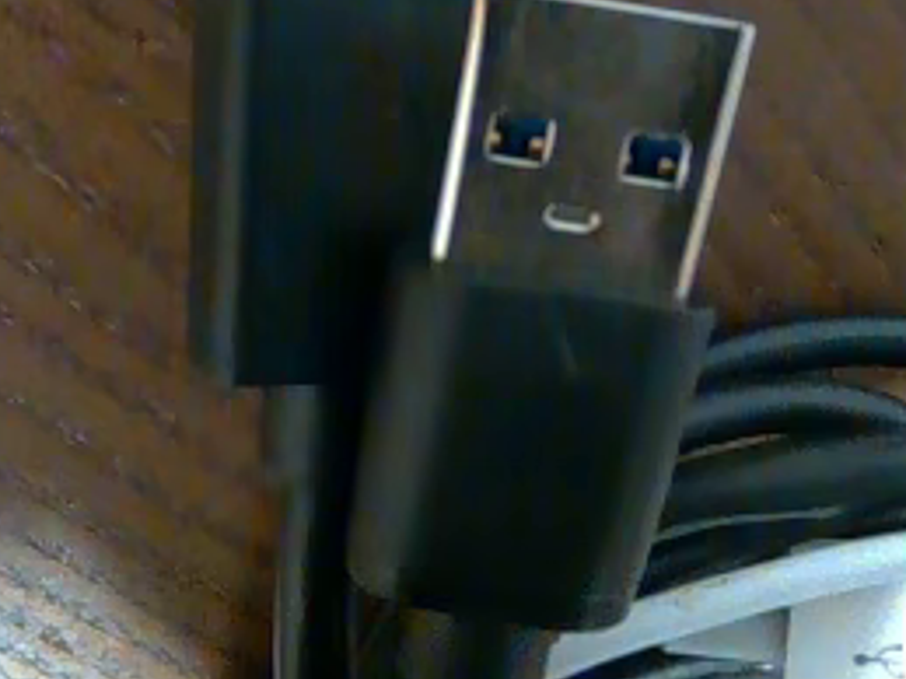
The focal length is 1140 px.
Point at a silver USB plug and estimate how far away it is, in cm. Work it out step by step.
Location: (603, 78)
Edge pixels: (567, 283), (615, 4)
Span in pixels = √((615 - 567)² + (283 - 4)²) = 283 px
Physical span ≈ 1.4 cm
Depth = focal length × physical span / span in pixels = 1140 × 1.4 / 283 = 5.6 cm
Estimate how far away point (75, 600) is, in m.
0.085
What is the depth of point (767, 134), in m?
0.080
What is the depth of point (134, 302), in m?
0.074
